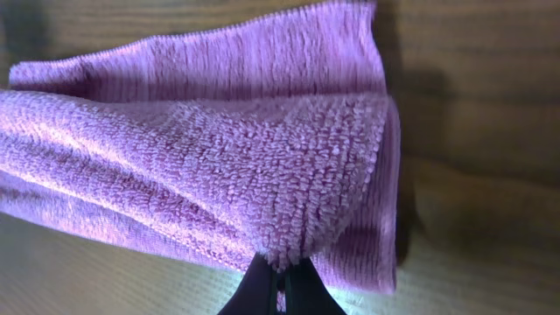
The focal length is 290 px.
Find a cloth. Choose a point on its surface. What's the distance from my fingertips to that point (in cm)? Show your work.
Where the fingertips would meet: pixel (276, 260), depth ≈ 9.5 cm
Cloth: pixel (199, 144), depth ≈ 11.8 cm
Ahead = object depth - fingertip depth = 11.8 - 9.5 = 2.3 cm
Right of the fingertips ≈ -3.2 cm
Down from the fingertips ≈ -4.0 cm
Distance = sqrt(ahead^2 + right^2 + down^2) = sqrt(2.3^2 + (-3.2)^2 + (-4.0)^2) = 5.6 cm
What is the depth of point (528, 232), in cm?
9.4
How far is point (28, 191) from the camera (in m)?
0.195
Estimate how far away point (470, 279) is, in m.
0.101
